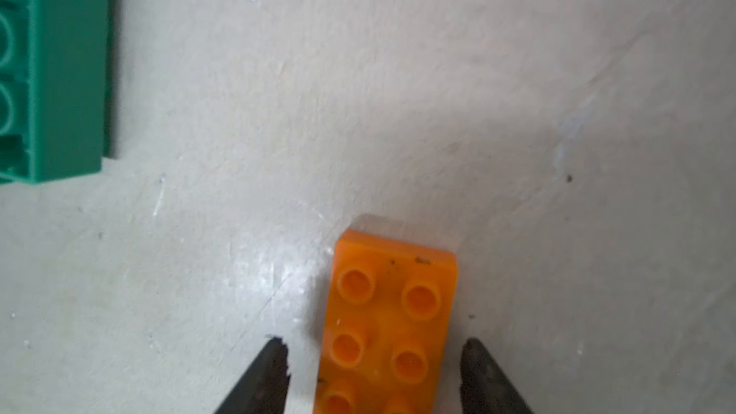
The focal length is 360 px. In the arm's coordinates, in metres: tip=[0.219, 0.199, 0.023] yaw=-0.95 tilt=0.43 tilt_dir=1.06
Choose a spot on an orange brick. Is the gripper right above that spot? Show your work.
Orange brick: pixel (392, 280)
Where the gripper would land: (370, 368)
Error right in the picture ≈ 0.006 m
Error up in the picture ≈ 0.023 m
Picture right, in the arm's axes = (cos(yaw), sin(yaw)) = (cos(-0.95), sin(-0.95)) = (0.582, -0.813)
Picture up, in the arm's axes = (-sin(yaw), cos(yaw)) = (0.813, 0.582)
Move = error right × picture right + error up × picture up = 0.006 × (0.582, -0.813) + 0.023 × (0.813, 0.582) = (0.022, 0.009) m
Target = tip + move = (0.219, 0.199) + (0.022, 0.009) = (0.241, 0.208) m
Length of the move = √(0.022² + 0.009²) = 0.024 m
Lined up (within 0.02 m)? 0.024 ≥ 0.02, so no
